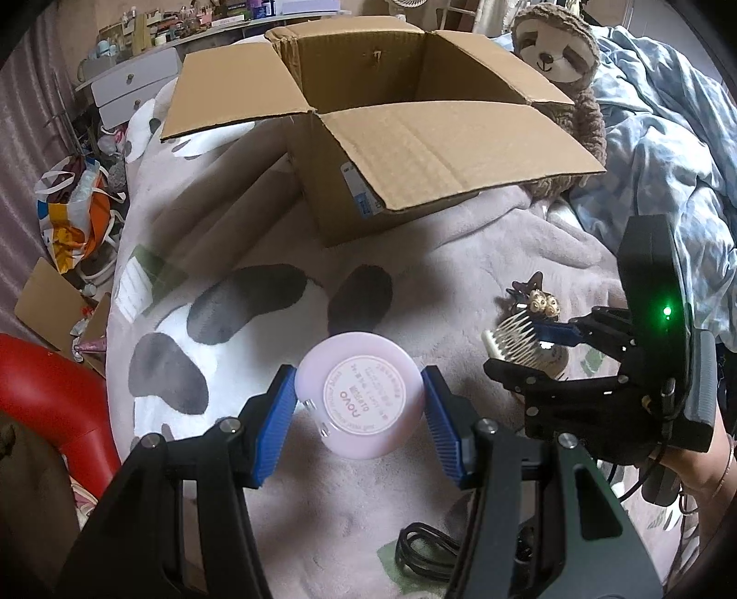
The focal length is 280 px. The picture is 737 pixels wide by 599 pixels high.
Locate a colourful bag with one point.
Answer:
(73, 216)

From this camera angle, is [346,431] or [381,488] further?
[381,488]

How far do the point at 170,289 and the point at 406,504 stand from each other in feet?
0.92

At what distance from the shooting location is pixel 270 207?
11.11 inches

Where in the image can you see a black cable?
(424,553)

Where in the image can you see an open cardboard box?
(368, 106)

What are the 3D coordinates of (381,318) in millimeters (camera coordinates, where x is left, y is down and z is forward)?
(-17, 18, 232)

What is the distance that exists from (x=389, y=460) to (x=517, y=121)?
25.2 centimetres

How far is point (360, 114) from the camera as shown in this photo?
0.407ft

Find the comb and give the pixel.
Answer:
(511, 343)

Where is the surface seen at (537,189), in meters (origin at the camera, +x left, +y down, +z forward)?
(-0.228, -0.137, 0.295)

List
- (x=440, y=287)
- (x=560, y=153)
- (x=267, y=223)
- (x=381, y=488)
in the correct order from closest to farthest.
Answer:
1. (x=560, y=153)
2. (x=381, y=488)
3. (x=440, y=287)
4. (x=267, y=223)

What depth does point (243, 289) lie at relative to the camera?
9.66 inches

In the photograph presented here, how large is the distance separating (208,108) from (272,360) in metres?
0.19

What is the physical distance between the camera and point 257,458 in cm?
6.5

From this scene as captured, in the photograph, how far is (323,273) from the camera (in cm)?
25.1

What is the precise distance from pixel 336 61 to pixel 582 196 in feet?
1.25

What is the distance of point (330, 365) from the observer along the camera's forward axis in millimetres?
114

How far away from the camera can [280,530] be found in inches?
6.16

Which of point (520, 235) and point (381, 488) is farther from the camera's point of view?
point (520, 235)

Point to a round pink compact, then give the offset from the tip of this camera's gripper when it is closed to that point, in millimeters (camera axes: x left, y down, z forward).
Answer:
(359, 394), offset (0, 5, -22)

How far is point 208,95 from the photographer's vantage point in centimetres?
12.0
